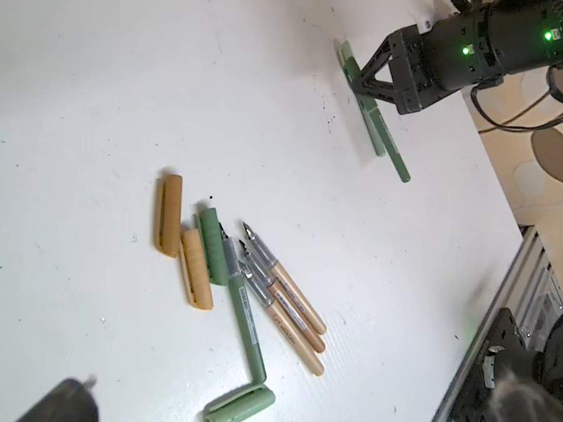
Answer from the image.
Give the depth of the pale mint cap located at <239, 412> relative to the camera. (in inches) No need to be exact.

13 inches

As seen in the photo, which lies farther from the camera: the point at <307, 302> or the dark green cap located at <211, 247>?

the point at <307, 302>

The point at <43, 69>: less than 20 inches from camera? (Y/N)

Y

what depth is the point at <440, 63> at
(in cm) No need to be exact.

33 centimetres

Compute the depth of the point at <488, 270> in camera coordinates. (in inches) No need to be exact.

24 inches

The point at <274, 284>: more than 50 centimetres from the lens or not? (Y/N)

N

